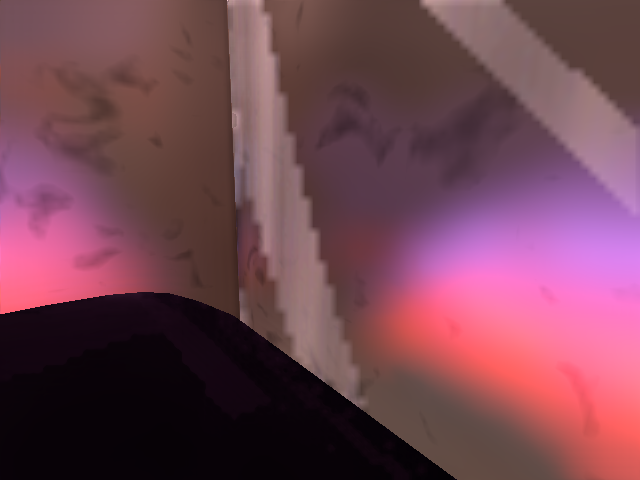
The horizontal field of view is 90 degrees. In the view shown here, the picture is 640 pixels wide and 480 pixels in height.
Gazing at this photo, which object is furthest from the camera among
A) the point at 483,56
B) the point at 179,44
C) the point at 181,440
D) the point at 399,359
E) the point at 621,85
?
the point at 179,44

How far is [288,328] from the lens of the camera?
0.647 ft

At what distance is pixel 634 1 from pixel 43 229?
0.228 meters

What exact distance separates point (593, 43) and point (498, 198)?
0.042m

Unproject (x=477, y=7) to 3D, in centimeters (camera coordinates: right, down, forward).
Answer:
(4.6, -6.9, 9.5)

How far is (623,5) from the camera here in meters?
0.073

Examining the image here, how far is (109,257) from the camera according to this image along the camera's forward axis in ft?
0.587

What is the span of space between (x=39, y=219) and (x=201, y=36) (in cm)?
13.3

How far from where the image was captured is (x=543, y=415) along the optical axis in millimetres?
97

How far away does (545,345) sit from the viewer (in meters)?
0.094

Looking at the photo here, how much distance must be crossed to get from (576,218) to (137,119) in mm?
200

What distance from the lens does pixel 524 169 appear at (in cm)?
9.2

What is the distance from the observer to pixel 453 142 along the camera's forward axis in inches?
4.16

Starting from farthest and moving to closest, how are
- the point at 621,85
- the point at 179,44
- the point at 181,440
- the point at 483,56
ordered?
the point at 179,44
the point at 483,56
the point at 621,85
the point at 181,440

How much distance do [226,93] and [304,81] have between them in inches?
2.90

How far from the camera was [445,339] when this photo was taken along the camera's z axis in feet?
0.386

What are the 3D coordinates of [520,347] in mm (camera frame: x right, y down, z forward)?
(62, 33, 99)

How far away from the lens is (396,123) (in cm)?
12.1

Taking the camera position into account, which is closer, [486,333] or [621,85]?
[621,85]

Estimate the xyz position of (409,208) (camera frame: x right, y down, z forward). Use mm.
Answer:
(34, -12, 122)

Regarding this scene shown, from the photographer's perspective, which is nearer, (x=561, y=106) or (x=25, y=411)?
(x=25, y=411)
